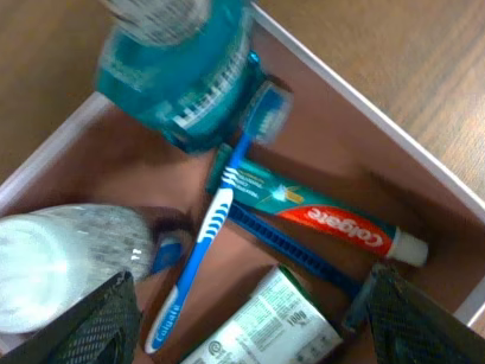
1. From the fingertips, how far forward (along the gripper axis) is the container at (x=104, y=161) in cm? Round it. Answer in JSON.
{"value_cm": 17}
2. Relative to the gripper, how far over to the left or right is the blue Listerine bottle in cm? Round it. Answer in JSON. Use signs: + is right.
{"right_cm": -3}
3. Suppose you drive the end effector forward by 30 centimeters. Would you still come up short of the toothbrush? Answer in JSON.
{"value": false}
